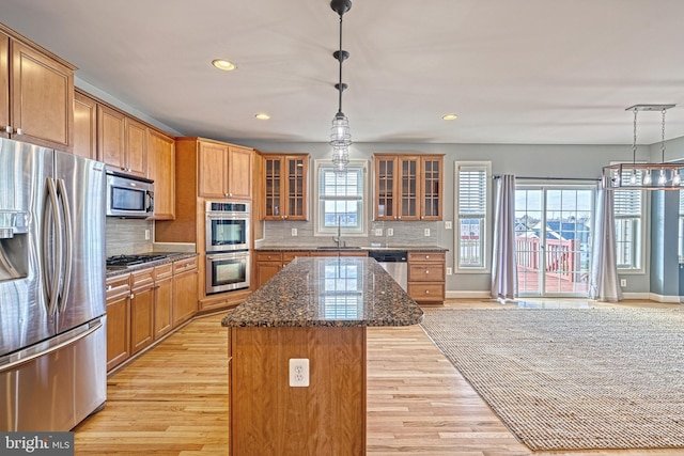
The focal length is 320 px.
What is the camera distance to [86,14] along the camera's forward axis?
6.51 ft

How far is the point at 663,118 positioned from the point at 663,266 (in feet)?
8.58

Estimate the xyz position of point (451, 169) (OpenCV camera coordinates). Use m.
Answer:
(1.80, -0.97, 5.25)

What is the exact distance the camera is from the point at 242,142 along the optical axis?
5117 millimetres

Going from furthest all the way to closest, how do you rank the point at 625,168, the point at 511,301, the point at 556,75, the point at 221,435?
the point at 511,301 → the point at 625,168 → the point at 556,75 → the point at 221,435

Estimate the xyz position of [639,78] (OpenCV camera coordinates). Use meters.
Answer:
(2.61, -1.31, 2.80)

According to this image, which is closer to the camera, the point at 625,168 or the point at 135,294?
the point at 135,294

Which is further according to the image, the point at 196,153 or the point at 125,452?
the point at 196,153

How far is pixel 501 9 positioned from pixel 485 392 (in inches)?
102

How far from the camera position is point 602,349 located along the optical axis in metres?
3.18

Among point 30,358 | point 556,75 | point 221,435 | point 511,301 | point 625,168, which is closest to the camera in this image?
point 30,358

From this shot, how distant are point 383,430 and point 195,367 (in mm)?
1738

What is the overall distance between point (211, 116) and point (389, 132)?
242 cm

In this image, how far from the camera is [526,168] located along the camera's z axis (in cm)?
524

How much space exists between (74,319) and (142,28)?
191 centimetres

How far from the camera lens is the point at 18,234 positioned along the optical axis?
63.1 inches

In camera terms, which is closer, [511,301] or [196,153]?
[196,153]

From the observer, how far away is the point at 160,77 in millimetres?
2846

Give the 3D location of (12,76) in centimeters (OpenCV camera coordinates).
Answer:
(-180, -83, 174)

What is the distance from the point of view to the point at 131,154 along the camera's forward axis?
127 inches

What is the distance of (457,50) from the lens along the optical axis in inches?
93.3

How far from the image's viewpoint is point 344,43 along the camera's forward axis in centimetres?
225

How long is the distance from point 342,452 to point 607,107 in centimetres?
430
